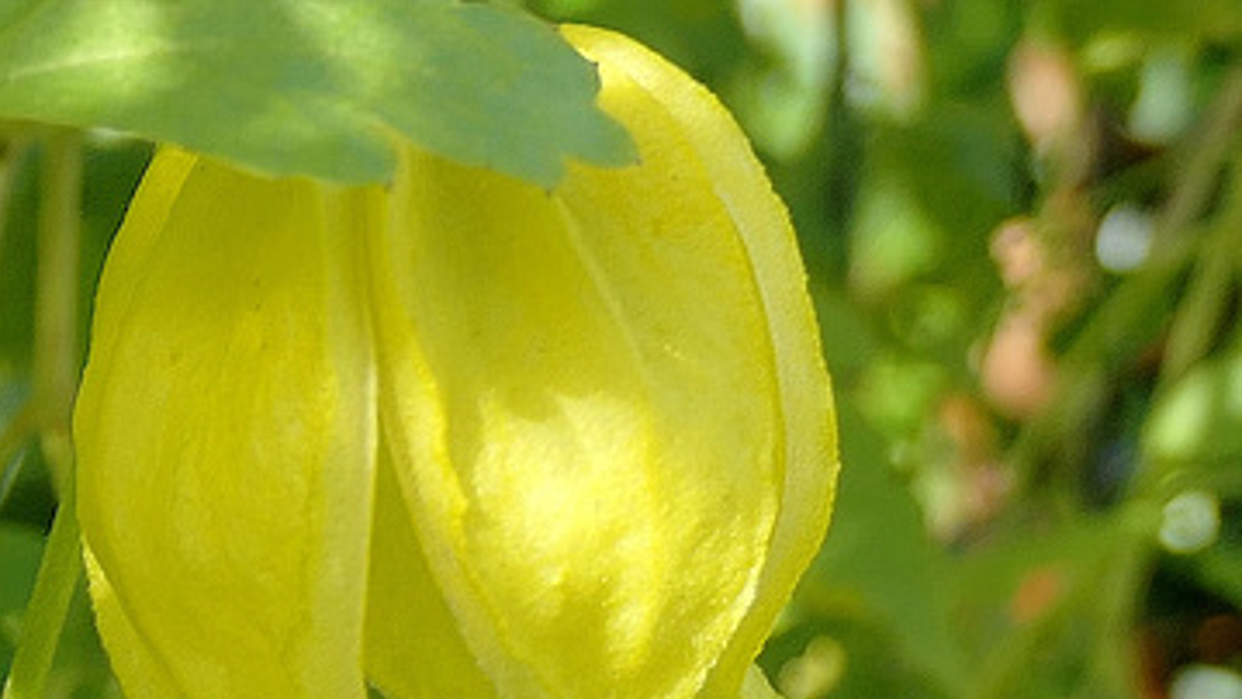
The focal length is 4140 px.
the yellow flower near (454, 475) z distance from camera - 17.7 centimetres
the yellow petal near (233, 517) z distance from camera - 17.7 centimetres
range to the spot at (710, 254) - 18.2 centimetres
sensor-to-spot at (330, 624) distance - 17.6 centimetres
